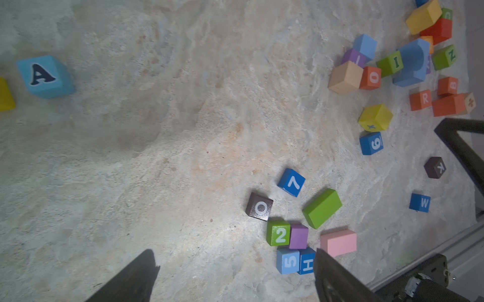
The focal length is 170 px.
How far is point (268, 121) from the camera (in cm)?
24.1
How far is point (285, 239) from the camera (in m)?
0.242
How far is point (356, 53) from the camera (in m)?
0.260
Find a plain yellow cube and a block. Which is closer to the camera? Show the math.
Plain yellow cube: at (424, 17), depth ~ 29.4 cm
Block: at (325, 205), depth ~ 25.7 cm
Comparison: 25.7 < 29.4
Closer: block
